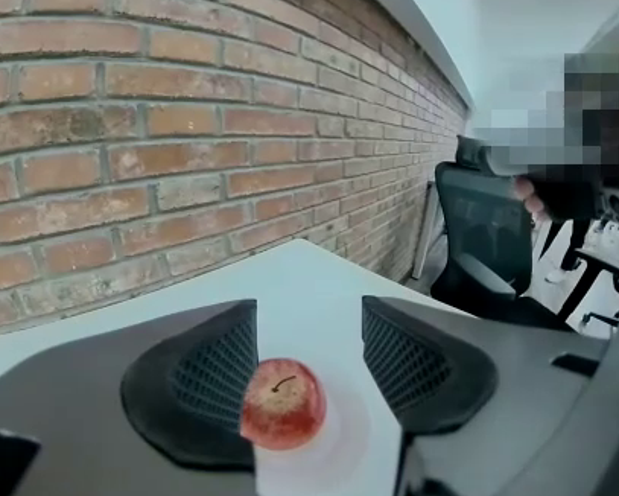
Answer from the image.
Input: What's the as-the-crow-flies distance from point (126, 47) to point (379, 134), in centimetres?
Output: 72.4 centimetres
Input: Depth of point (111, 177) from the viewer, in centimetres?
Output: 24.6 centimetres
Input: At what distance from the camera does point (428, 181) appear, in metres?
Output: 1.319 metres
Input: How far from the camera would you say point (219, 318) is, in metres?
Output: 0.087 metres
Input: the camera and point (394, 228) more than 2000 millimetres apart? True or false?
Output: False
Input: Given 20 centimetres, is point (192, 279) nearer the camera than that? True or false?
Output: False
